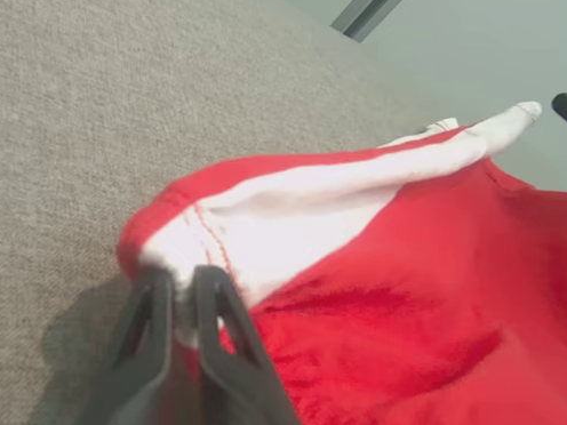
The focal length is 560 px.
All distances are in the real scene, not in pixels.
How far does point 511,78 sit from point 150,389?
97.2 cm

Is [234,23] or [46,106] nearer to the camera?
[46,106]

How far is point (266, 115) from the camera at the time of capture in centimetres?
23.7

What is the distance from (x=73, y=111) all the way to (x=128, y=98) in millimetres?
25

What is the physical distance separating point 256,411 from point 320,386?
0.086m

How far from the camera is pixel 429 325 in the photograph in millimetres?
191

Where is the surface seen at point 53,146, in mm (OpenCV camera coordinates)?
(-62, -18, 147)

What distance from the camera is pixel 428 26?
0.816 metres

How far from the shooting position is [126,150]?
0.544 ft

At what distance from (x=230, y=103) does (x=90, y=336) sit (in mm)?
126

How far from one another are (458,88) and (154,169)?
2.741 feet

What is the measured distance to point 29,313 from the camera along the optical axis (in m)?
0.115

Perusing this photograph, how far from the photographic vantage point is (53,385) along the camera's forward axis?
0.110 m

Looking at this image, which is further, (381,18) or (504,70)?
(504,70)

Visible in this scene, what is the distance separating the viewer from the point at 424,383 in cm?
17.8

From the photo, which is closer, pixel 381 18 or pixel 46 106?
pixel 46 106

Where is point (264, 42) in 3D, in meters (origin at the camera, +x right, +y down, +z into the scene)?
(-0.010, -0.086, 0.291)

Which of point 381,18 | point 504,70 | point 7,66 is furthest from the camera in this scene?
point 504,70

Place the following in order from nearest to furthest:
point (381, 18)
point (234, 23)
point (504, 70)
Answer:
1. point (234, 23)
2. point (381, 18)
3. point (504, 70)

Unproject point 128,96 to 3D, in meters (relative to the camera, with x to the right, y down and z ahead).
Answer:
(-0.051, -0.038, 0.182)

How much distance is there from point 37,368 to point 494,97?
3.175 ft

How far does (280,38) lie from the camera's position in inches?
12.34

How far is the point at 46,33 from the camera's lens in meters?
0.175
